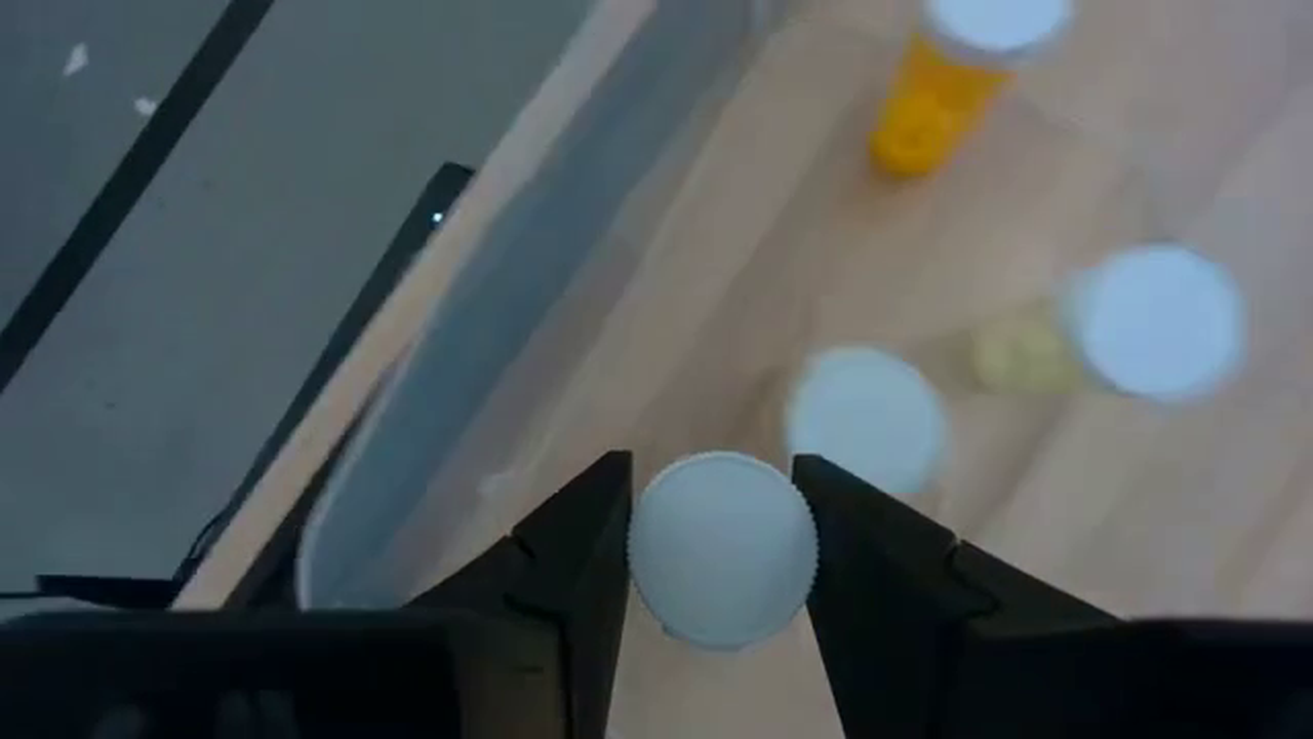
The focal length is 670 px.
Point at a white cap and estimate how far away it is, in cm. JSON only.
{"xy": [723, 526], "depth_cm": 8.8}
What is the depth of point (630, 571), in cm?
8.9
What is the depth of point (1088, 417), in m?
0.16
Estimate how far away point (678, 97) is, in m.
0.17
